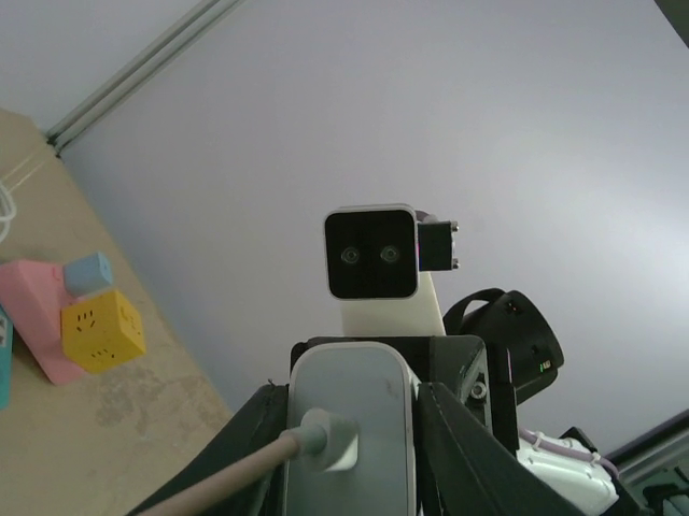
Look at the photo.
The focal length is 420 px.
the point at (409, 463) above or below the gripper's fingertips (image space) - Below.
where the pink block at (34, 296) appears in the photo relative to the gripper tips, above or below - Above.
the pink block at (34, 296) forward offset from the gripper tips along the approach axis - 27.7 cm.
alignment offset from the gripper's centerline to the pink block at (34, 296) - Left by 30.8 cm and down by 13.6 cm.
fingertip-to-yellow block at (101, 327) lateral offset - Left by 25.4 cm.
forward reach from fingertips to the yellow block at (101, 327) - 28.2 cm.
